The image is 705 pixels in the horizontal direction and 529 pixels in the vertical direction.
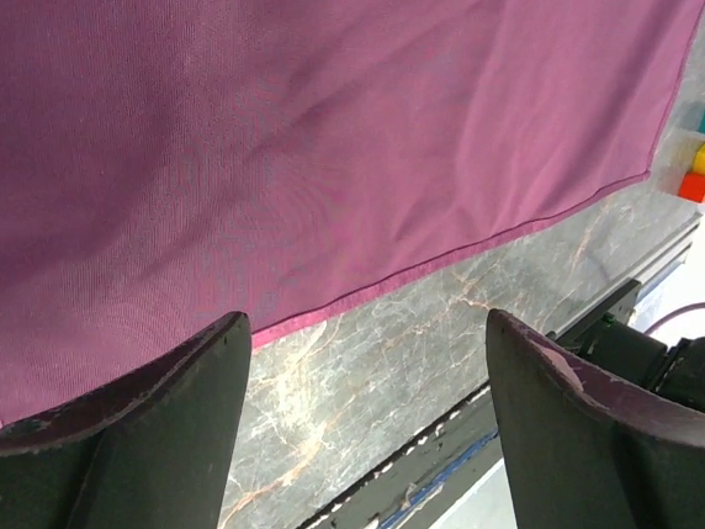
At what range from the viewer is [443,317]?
0.303 meters

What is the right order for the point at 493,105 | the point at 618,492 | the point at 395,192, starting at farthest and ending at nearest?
1. the point at 493,105
2. the point at 395,192
3. the point at 618,492

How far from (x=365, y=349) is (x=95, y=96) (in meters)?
0.169

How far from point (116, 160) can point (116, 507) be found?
0.098 meters

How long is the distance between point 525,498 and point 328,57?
14.2cm

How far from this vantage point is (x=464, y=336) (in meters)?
0.332

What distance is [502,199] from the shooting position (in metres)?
0.294

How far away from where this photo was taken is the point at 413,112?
21.5cm

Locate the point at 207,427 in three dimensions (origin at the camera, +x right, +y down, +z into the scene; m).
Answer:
(-0.030, 0.033, 0.111)

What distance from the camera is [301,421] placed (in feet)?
0.819

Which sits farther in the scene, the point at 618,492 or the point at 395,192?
the point at 395,192

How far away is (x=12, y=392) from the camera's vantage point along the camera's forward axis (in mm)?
151

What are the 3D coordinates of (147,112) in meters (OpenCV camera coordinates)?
(-0.055, -0.041, 0.144)

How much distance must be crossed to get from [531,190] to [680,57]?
0.674 feet

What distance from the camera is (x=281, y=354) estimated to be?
0.726ft

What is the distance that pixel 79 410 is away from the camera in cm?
8.4

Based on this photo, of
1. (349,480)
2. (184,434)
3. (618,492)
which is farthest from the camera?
(349,480)

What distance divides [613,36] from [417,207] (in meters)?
0.178

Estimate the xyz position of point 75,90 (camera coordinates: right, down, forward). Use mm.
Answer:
(-67, -42, 130)

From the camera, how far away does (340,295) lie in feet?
0.758

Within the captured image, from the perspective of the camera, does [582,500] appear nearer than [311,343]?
Yes

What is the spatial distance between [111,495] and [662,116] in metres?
0.477
